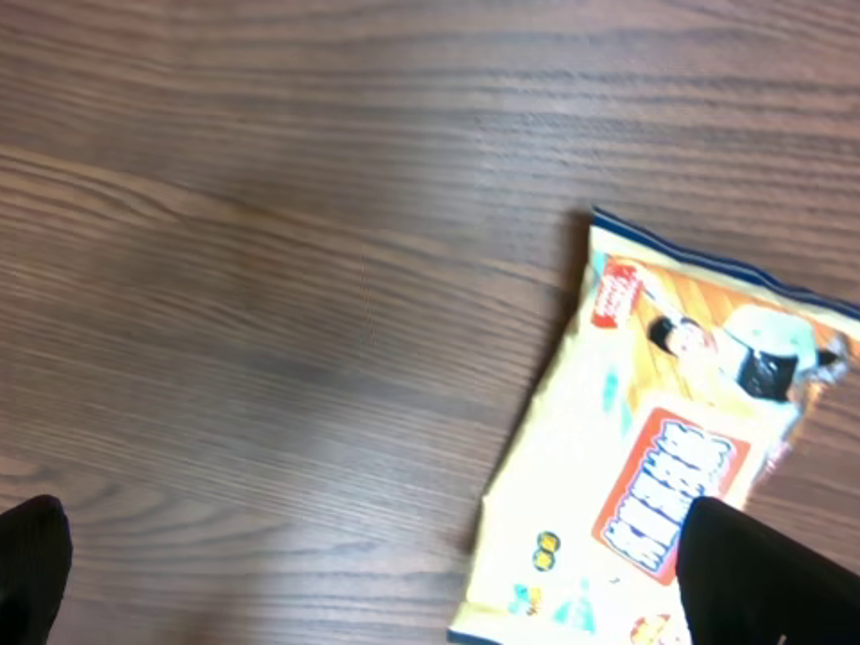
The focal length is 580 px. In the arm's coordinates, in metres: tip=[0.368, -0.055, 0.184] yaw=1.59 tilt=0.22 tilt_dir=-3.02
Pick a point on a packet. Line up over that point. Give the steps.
Packet: pixel (705, 350)
Going straight down, the gripper lands at: (369, 302)
Offset right in the picture ≈ 0.142 m
Offset up in the picture ≈ -0.010 m
Picture right, in the arm's axes = (cos(yaw), sin(yaw)) = (cos(1.59), sin(1.59)) = (-0.019, 1.000)
Picture up, in the arm's axes = (-sin(yaw), cos(yaw)) = (-1.000, -0.019)
Move = offset right · picture right + offset up · picture up = 0.142 · (-0.019, 1.000) + (-0.010) · (-1.000, -0.019) = (0.007, 0.142) m
Target = tip + move = (0.368, -0.055) + (0.007, 0.142) = (0.375, 0.087) m
Distance to move = √(0.007² + 0.142²) = 0.142 m
Lined up before the move (within 0.02 m)? 0.142 ≥ 0.02, so no
